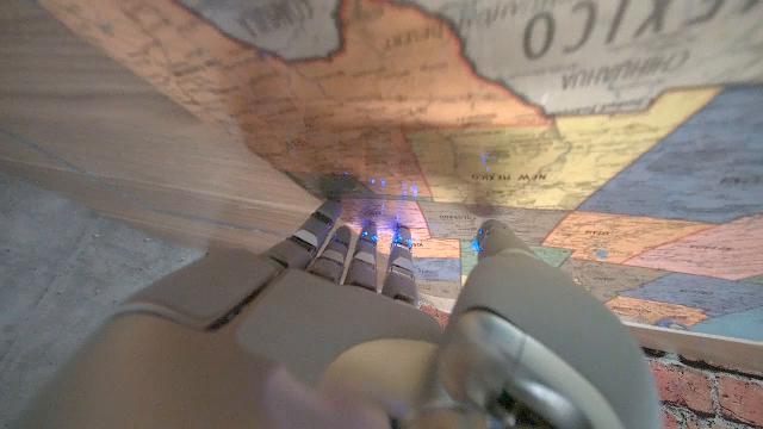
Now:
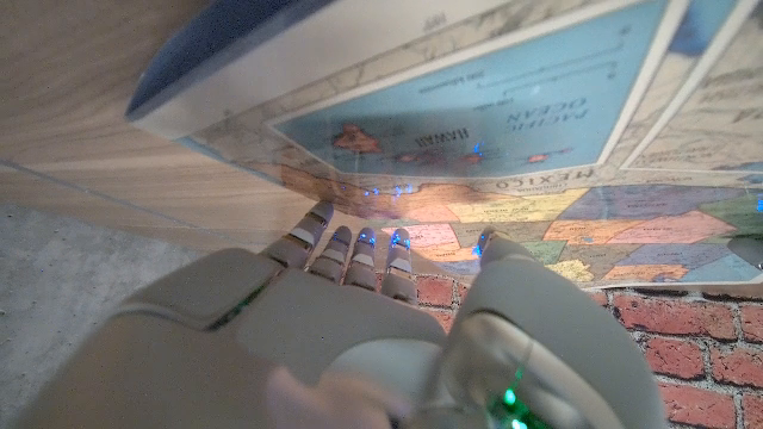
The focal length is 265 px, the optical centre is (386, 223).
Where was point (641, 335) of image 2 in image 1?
hidden
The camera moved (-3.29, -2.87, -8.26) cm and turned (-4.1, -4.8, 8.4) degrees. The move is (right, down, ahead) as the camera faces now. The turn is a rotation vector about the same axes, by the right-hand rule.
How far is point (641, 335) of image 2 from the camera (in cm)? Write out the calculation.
Same point in image 1: hidden, so can't triangulate
Estimated depth ~ 49.5 cm
